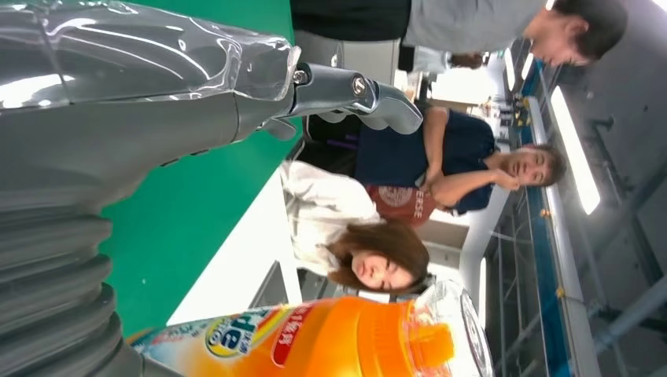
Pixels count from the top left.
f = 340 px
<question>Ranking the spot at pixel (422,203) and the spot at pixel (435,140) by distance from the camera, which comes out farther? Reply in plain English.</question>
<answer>It's the spot at pixel (422,203).</answer>
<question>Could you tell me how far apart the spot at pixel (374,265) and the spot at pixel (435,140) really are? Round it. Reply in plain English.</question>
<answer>Roughly 0.6 metres.</answer>
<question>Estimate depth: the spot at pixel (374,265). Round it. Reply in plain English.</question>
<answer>1.0 metres or so.</answer>
